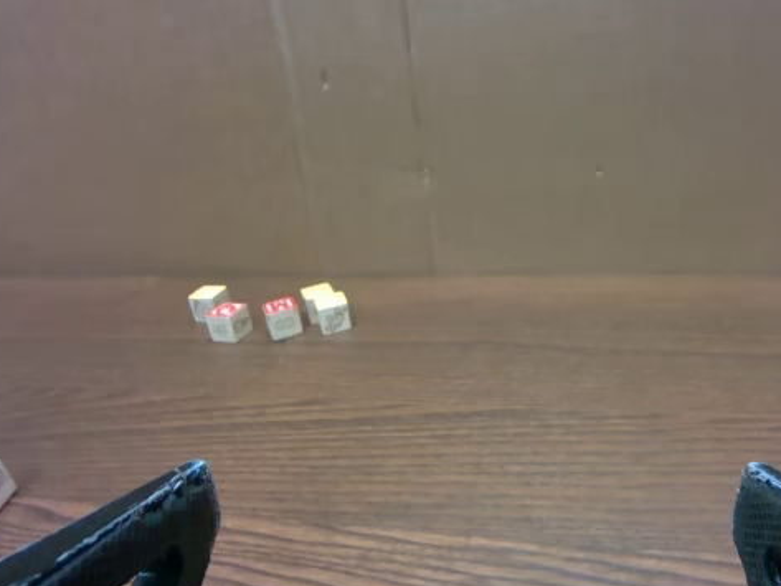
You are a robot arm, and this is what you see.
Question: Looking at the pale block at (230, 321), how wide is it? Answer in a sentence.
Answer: A gripper closing on the pale block at (230, 321) needs an opening of about 0.041 metres.

